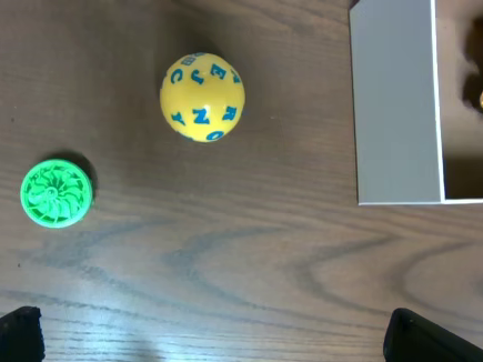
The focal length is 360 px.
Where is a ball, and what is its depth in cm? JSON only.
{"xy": [202, 94], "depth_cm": 25.1}
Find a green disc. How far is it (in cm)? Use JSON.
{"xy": [57, 188], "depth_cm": 26.9}
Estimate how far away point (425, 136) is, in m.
0.24
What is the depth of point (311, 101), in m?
0.33
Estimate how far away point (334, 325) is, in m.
0.33
